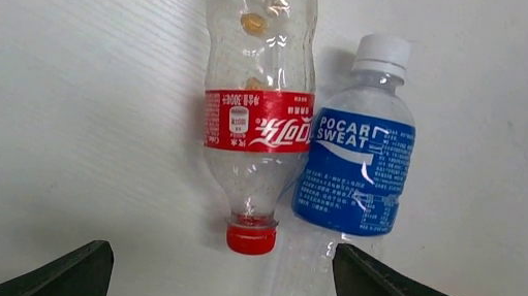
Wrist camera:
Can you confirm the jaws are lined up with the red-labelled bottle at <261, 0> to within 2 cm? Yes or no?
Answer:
no
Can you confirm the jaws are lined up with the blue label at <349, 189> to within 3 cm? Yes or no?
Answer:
no
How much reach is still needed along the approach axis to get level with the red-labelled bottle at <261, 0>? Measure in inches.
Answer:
Approx. 5.2 in.
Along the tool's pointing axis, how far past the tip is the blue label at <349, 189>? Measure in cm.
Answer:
6.9 cm ahead.
